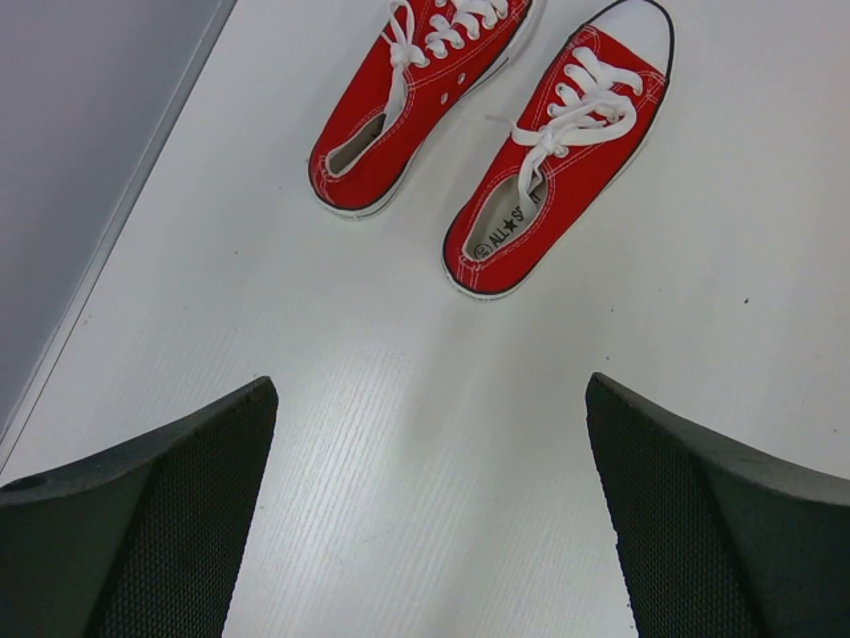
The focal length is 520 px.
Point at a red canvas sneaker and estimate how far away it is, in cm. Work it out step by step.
Position in the image: (591, 112)
Endpoints: (518, 121), (611, 180)
Span in pixels = √((611 - 518)² + (180 - 121)²) = 110 px
Real span ≈ 7.5 cm
Distance = focal length · real span / span in pixels = 520 · 7.5 / 110 = 35.5 cm
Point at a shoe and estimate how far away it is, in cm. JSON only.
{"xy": [438, 47], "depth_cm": 33.4}
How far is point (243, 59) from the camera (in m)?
0.401
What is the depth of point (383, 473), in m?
0.360
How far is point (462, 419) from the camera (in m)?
0.365
